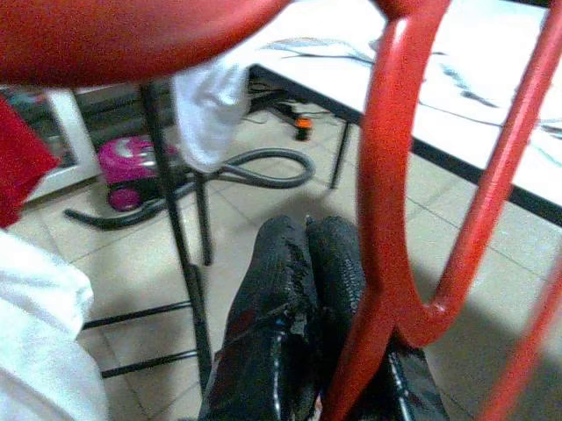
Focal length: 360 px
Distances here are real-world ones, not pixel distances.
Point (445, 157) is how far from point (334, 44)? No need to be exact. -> approx 26 cm
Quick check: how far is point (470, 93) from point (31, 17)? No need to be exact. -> I'd say 40 cm.
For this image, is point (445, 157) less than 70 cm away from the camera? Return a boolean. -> True
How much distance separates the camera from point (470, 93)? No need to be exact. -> Roughly 36 cm from the viewpoint.
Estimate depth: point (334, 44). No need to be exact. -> The depth is 46 cm.
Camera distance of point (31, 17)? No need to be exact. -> It's 4 cm away.
